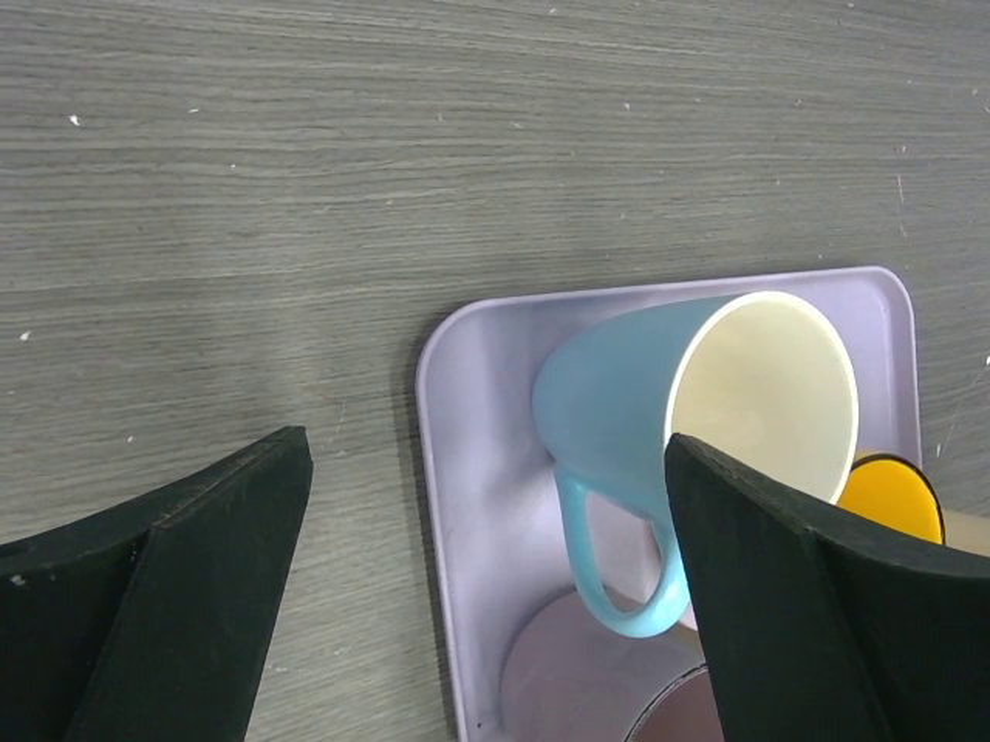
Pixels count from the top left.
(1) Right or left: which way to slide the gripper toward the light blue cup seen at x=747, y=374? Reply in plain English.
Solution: To line up with the light blue cup seen at x=747, y=374, the gripper must shift right.
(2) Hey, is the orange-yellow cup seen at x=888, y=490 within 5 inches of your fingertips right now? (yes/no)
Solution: no
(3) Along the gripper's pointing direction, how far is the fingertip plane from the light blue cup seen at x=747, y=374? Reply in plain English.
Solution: Counting only the direction the gripper points, the light blue cup seen at x=747, y=374 is ahead of the jaw tips by 2.3 inches.
